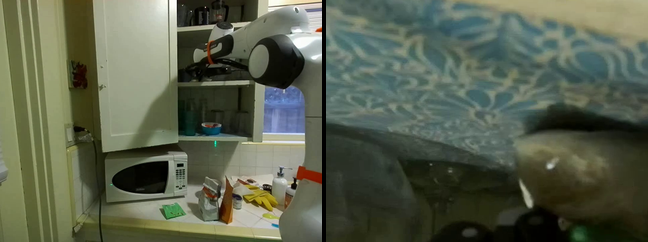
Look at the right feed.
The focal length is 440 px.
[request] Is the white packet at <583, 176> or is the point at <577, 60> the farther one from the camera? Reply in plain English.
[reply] My answer is the white packet at <583, 176>.
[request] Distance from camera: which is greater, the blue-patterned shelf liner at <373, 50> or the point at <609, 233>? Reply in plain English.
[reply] Farther: the point at <609, 233>
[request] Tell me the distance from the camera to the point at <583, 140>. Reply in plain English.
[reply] The depth is 13 cm.
